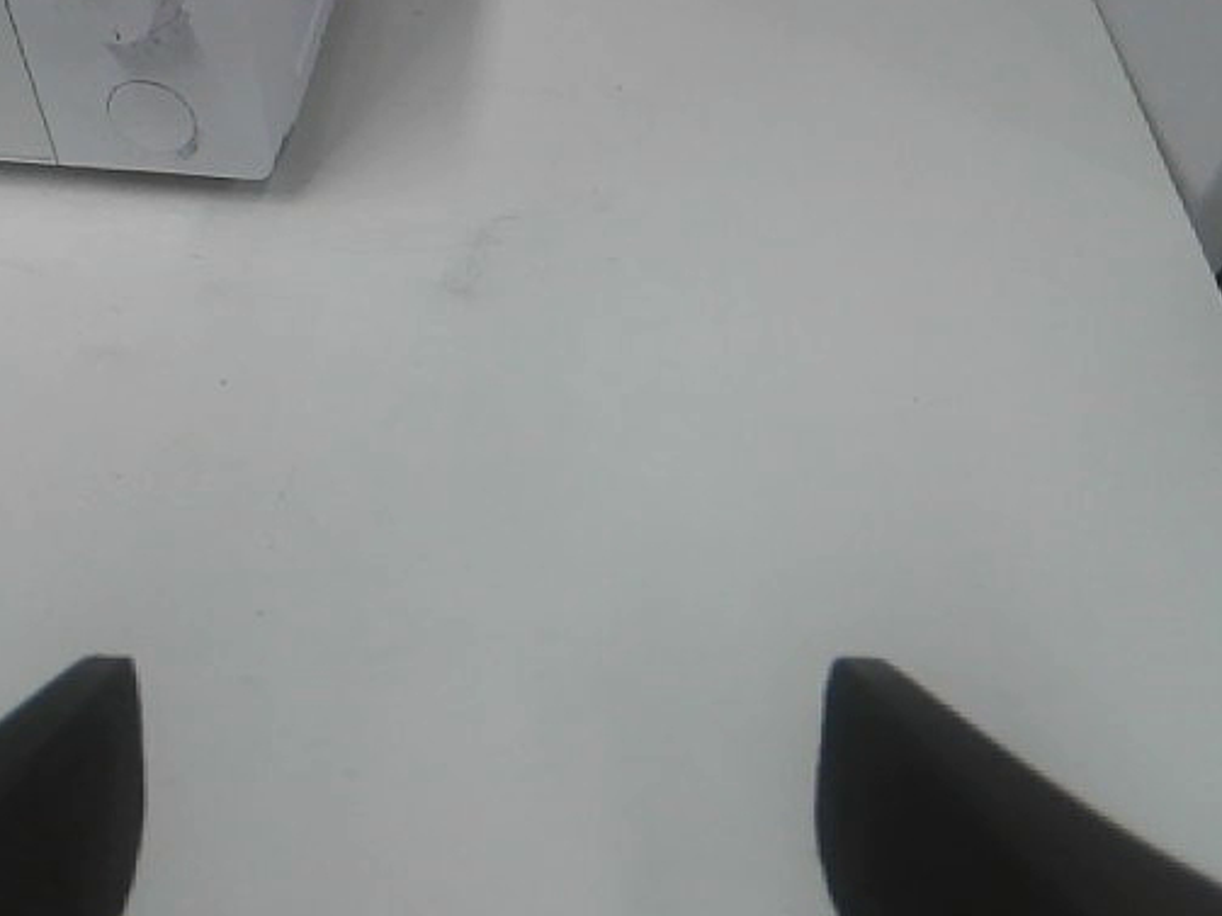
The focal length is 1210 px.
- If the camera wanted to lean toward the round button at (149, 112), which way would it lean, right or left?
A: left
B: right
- A
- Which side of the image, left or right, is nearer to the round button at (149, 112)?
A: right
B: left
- B
